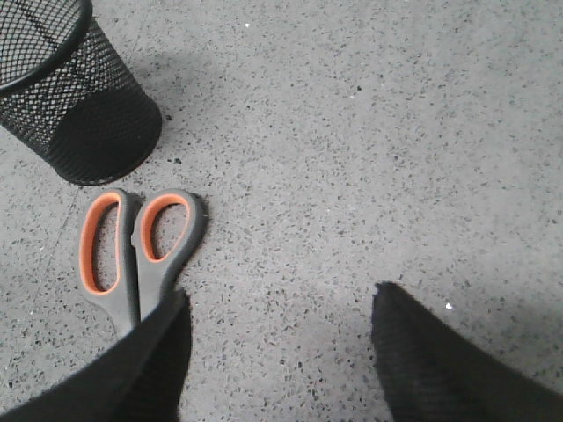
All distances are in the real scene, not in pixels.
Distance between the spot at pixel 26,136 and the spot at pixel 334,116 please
They're about 7 in apart.

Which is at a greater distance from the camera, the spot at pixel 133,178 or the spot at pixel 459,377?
The spot at pixel 133,178 is the farther one.

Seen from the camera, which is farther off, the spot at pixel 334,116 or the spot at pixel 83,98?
The spot at pixel 334,116.

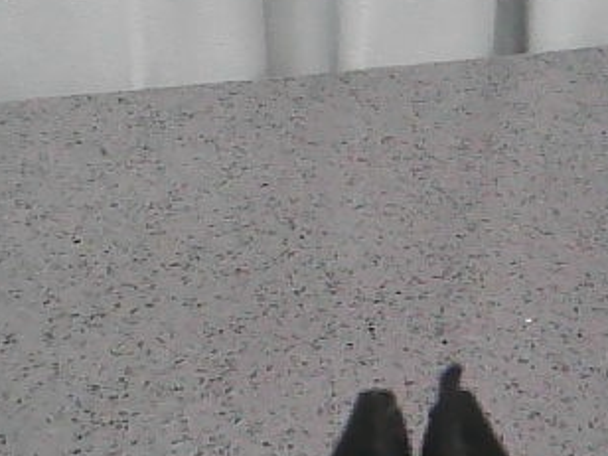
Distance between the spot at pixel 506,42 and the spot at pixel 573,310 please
They're about 9 in apart.

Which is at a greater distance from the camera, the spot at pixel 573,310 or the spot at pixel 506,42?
The spot at pixel 506,42 is the farther one.

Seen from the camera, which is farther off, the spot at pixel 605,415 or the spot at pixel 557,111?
The spot at pixel 557,111.

